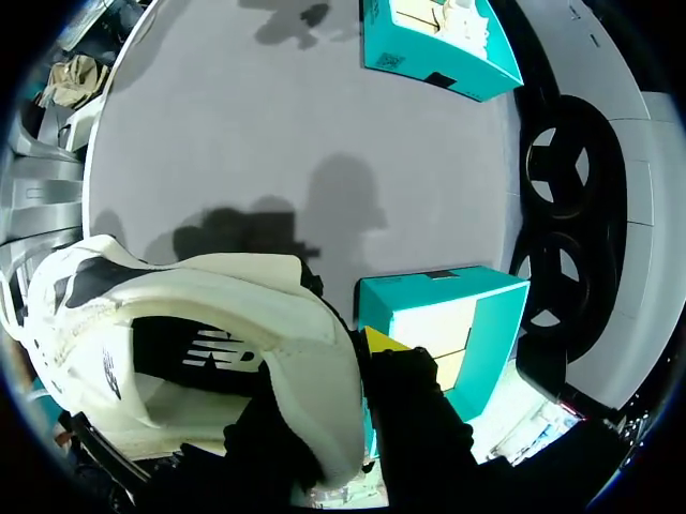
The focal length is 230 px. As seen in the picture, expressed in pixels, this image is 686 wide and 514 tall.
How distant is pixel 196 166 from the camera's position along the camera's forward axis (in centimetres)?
30.3

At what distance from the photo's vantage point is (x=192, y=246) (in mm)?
323

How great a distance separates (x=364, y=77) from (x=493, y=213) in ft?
1.310

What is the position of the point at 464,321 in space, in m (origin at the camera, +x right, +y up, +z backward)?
(0.273, -0.175, -0.462)

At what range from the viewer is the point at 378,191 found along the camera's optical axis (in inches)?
14.84

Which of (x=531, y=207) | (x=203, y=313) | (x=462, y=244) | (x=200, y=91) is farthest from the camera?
(x=531, y=207)

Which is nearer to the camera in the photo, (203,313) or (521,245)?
(203,313)

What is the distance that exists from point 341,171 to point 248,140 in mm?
165

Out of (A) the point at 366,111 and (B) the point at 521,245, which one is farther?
(B) the point at 521,245

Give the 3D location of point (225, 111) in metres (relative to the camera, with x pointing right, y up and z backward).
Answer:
(-0.209, 0.231, -0.297)

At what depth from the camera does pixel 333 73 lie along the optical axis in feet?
1.062

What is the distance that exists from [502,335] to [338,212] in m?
0.419

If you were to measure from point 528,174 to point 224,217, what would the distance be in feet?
6.698

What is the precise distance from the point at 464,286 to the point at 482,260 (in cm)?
17.8

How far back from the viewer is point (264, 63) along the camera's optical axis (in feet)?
0.960

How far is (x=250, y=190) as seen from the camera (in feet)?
1.088

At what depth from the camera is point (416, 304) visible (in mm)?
277

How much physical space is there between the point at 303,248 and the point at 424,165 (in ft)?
0.872

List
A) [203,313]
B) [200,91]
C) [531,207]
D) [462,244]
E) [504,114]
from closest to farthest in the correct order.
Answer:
1. [203,313]
2. [200,91]
3. [462,244]
4. [504,114]
5. [531,207]

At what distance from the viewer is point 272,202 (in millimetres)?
343

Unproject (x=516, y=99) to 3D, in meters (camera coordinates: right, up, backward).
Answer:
(1.514, 1.333, -1.291)

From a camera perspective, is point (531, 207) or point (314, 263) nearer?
point (314, 263)

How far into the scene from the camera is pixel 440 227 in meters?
0.414
